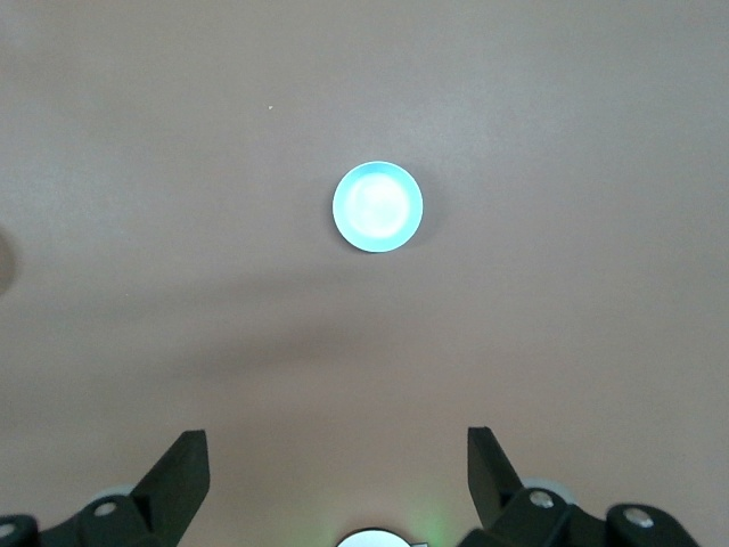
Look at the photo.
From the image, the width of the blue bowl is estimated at 4.9 inches.
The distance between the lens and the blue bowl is 24.5 inches.
